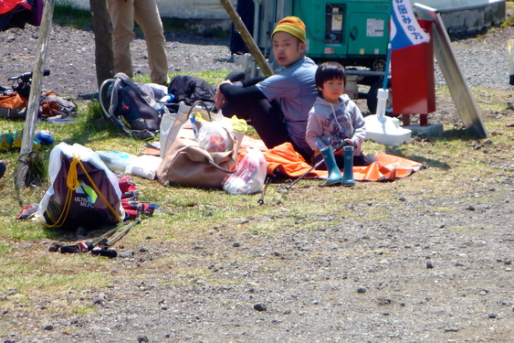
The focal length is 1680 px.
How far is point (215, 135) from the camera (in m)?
10.758
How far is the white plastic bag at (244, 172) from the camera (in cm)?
1050.0
